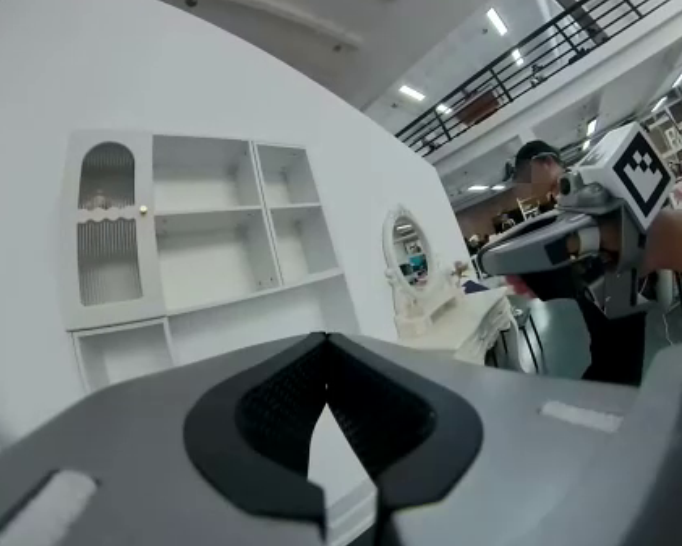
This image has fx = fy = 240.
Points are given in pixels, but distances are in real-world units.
The direct distance between the point at (425, 227) and the point at (269, 209) works out to 1.5 meters.
Along the camera's viewing axis, the point at (426, 104) is 4.9 meters out.
A straight line from the point at (337, 157) to the point at (326, 17) would be 4.1 meters long.
The straight-line distance between the point at (240, 258) and the point at (132, 86) is 1.0 meters.
Seen from the camera, of the point at (425, 227) and the point at (337, 157) the further one is the point at (425, 227).
